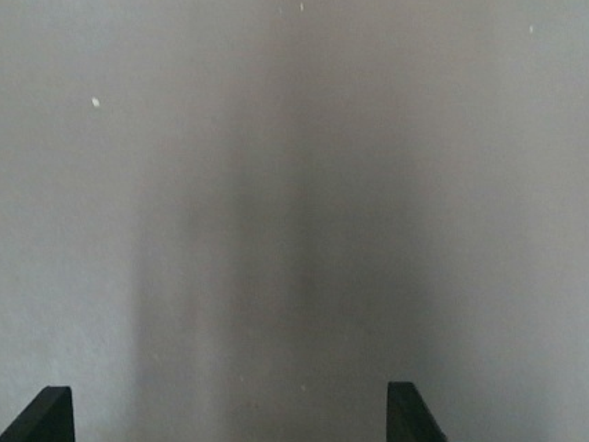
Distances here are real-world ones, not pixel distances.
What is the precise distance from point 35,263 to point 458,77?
29.9 cm

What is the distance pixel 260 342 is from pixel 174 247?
0.246 ft

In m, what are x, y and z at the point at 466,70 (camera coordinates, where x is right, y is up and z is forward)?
(0.121, 0.106, 0.377)

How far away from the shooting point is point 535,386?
1.148ft

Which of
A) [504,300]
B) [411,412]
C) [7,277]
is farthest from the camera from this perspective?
[504,300]

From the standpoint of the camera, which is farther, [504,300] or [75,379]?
[504,300]

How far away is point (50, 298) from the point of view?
291mm

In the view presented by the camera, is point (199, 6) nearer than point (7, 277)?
No

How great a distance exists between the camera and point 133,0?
1.080ft

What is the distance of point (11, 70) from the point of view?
0.306 metres

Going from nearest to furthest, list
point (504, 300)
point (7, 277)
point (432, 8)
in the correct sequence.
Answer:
point (7, 277) < point (504, 300) < point (432, 8)

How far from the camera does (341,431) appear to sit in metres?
0.318

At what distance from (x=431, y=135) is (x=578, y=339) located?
0.166 meters

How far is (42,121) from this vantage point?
0.305 m

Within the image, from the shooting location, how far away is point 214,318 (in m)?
0.311

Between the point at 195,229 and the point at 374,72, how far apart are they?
0.527 feet

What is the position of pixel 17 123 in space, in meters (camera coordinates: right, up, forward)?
(-0.162, 0.057, 0.302)

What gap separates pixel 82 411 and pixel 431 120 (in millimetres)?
280

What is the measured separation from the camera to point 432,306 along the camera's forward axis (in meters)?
0.343

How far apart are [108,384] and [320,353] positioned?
122mm

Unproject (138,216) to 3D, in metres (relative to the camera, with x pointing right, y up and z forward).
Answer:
(-0.092, 0.003, 0.310)

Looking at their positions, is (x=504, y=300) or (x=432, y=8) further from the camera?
(x=432, y=8)

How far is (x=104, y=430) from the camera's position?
28.8 centimetres
